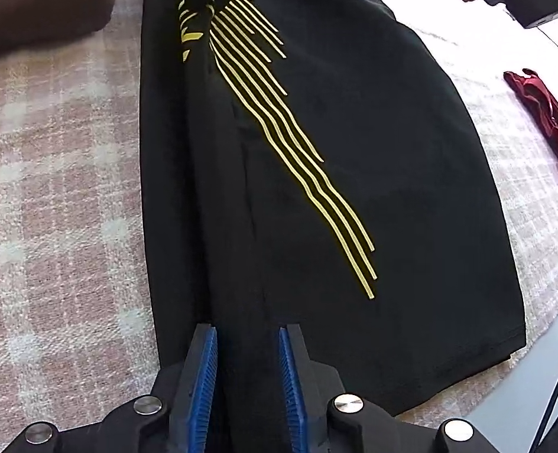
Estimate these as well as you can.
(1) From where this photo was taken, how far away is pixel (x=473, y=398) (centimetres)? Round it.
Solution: 18
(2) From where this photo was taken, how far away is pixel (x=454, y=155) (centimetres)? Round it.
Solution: 23
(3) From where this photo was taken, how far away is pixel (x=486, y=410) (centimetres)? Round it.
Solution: 18
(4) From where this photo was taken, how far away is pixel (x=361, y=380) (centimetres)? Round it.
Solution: 15
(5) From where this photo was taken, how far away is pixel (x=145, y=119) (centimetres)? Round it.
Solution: 16
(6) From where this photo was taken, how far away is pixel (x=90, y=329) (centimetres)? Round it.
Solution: 12
